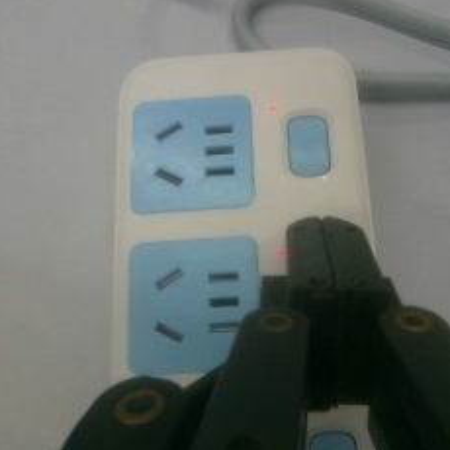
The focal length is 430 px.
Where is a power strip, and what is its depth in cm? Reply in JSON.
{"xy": [241, 145], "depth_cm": 12.0}
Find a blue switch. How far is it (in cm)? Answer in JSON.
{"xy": [308, 137], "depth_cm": 12.0}
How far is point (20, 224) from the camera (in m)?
0.147
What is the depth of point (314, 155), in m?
0.119
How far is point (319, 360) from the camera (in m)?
0.078
